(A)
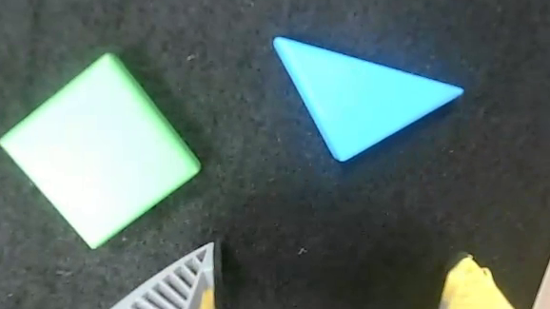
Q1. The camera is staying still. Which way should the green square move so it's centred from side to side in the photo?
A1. right

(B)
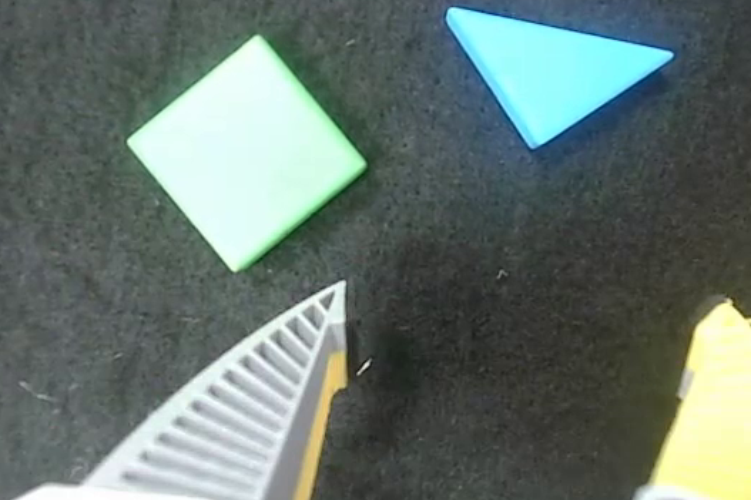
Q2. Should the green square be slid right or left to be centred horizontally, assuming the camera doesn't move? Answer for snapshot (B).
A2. right

